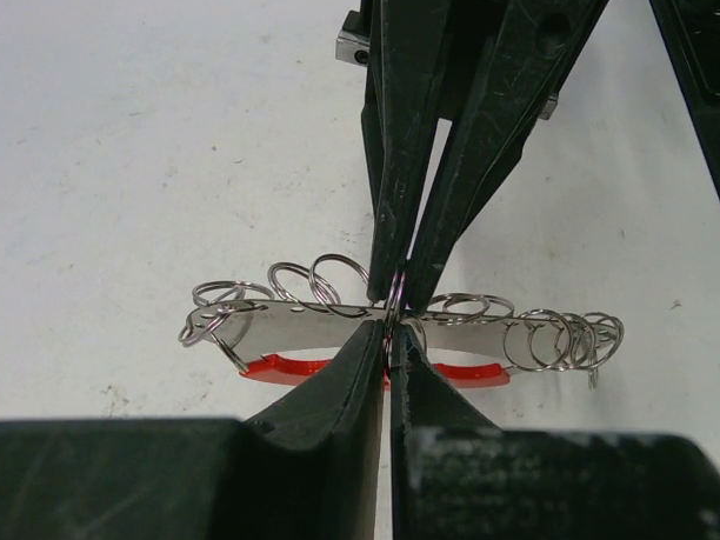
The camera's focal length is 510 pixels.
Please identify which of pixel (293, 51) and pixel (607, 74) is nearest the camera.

Pixel (607, 74)

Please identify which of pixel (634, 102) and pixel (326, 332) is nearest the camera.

Pixel (326, 332)

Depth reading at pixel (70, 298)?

14.2 inches

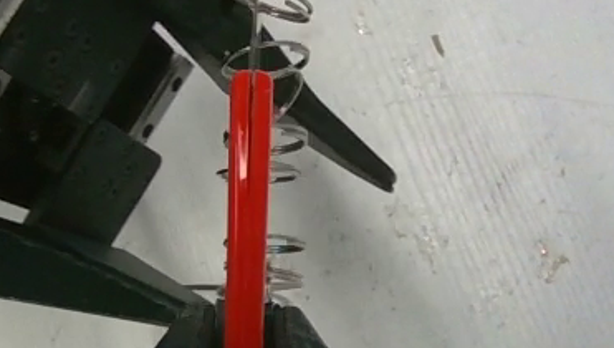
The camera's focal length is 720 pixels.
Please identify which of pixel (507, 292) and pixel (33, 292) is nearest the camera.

Pixel (33, 292)

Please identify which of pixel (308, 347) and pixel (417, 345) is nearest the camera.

Pixel (308, 347)

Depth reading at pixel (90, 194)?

9.2 inches

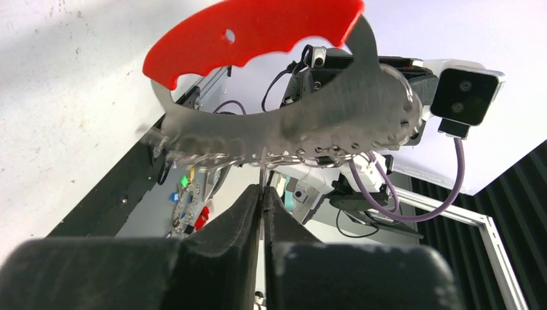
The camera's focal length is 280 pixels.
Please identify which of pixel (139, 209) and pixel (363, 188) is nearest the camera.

Pixel (363, 188)

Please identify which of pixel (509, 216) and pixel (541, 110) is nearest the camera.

Pixel (541, 110)

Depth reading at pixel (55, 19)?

9.6 inches

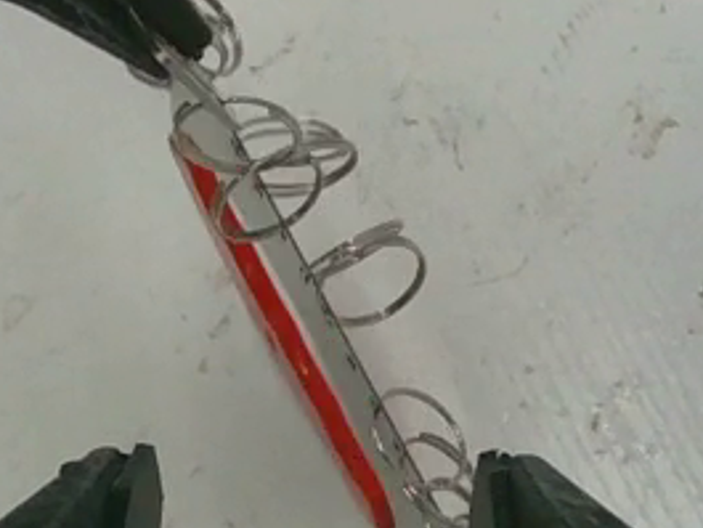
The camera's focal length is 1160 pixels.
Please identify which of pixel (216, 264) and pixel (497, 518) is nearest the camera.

Pixel (497, 518)

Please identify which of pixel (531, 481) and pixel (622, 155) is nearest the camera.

Pixel (531, 481)

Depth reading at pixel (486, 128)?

14.1 inches

